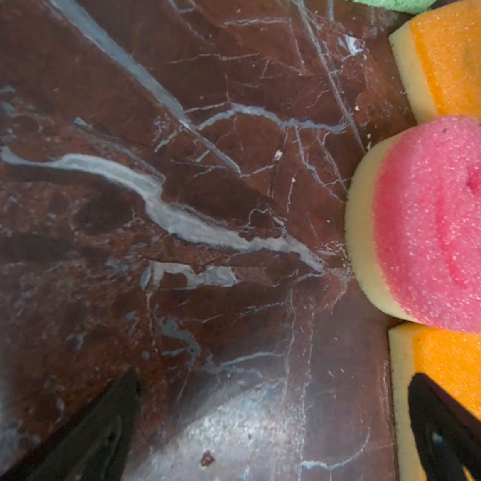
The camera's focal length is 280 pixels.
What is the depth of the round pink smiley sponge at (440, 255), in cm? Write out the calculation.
True size ≈ 8.9 cm
Edge pixels: (414, 127), (456, 331)
Apparent size = √((456 - 414)² + (331 - 127)²) = 208 px
Distance = focal length × true size / apparent size = 280 × 8.9 / 208 = 12.0 cm
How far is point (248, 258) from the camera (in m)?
0.122
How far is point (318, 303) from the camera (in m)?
0.138
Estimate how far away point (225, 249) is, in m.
0.117
